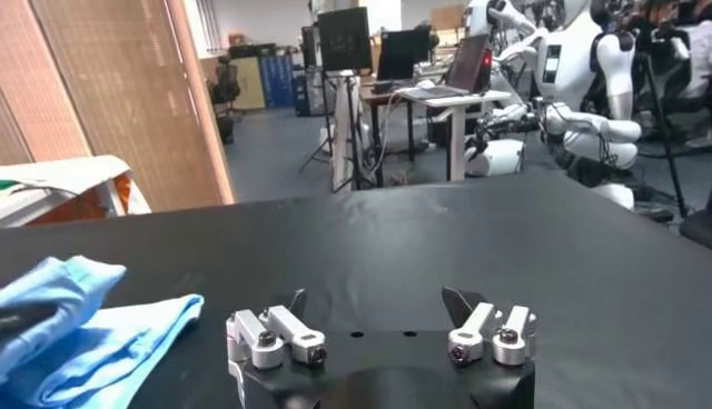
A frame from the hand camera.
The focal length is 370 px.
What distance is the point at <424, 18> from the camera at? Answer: 5.86 m
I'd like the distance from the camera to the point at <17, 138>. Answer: 1.92 m
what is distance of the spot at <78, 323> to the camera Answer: 0.29 m
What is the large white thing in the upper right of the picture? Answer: It is a white robot with jointed arms.
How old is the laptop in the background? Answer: Can't tell from the photo.
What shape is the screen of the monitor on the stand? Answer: The monitor's screen is rectangular.
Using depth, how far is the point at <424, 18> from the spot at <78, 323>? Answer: 6.55 m
